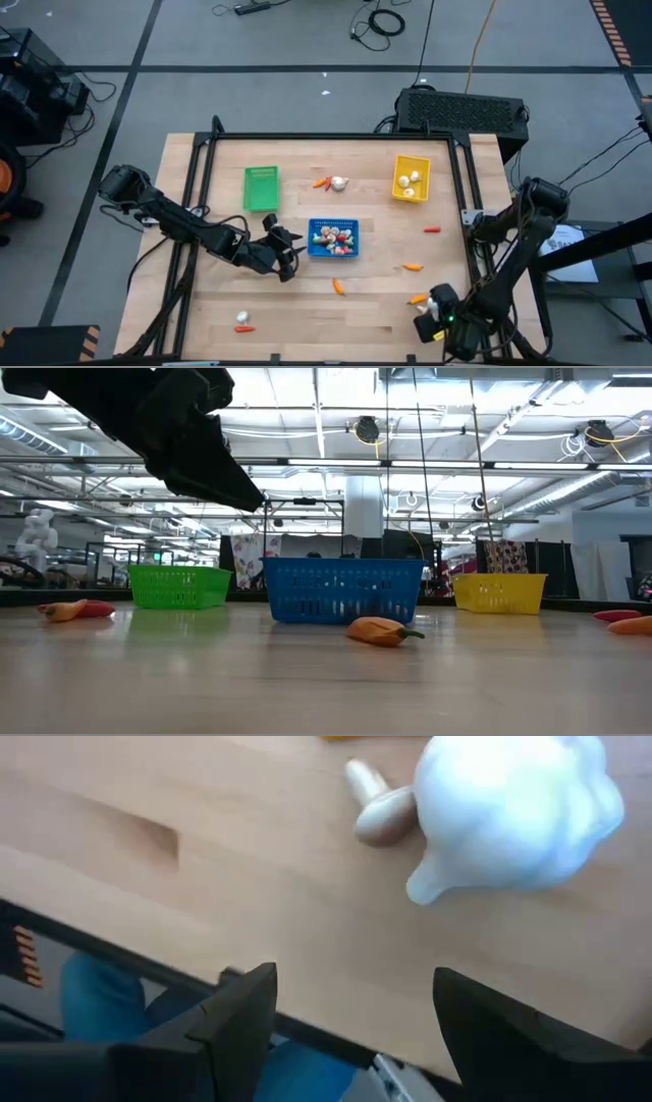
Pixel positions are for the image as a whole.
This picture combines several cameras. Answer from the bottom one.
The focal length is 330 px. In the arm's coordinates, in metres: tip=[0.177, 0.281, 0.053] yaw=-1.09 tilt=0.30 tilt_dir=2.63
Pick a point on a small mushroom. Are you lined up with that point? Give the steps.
Small mushroom: at (377, 806)
Where the gripper would land: (380, 902)
Error right in the picture ≈ -0.003 m
Error up in the picture ≈ 0.048 m
Picture right, in the arm's axes = (cos(yaw), sin(yaw)) = (cos(-1.09), sin(-1.09)) = (0.462, -0.887)
Picture up, in the arm's axes = (-sin(yaw), cos(yaw)) = (0.887, 0.462)
Move = error right × picture right + error up × picture up = -0.003 × (0.462, -0.887) + 0.048 × (0.887, 0.462) = (0.041, 0.025) m
Goal = tip + move = (0.177, 0.281) + (0.041, 0.025) = (0.218, 0.306) m
Length of the move = √(0.041² + 0.025²) = 0.048 m
Lined up (within 0.02 m)? 0.048 ≥ 0.02, so no
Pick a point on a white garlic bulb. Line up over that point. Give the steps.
White garlic bulb: at (519, 806)
Where the gripper would land: (380, 902)
Error right in the picture ≈ 0.036 m
Error up in the picture ≈ 0.054 m
Picture right, in the arm's axes = (cos(yaw), sin(yaw)) = (cos(-1.09), sin(-1.09)) = (0.462, -0.887)
Picture up, in the arm's axes = (-sin(yaw), cos(yaw)) = (0.887, 0.462)
Move = error right × picture right + error up × picture up = 0.036 × (0.462, -0.887) + 0.054 × (0.887, 0.462) = (0.065, -0.007) m
Goal = tip + move = (0.177, 0.281) + (0.065, -0.007) = (0.242, 0.274) m
Length of the move = √(0.065² + (-0.007)²) = 0.065 m
Lined up before moving (within 0.02 m)? 0.065 ≥ 0.02, so no
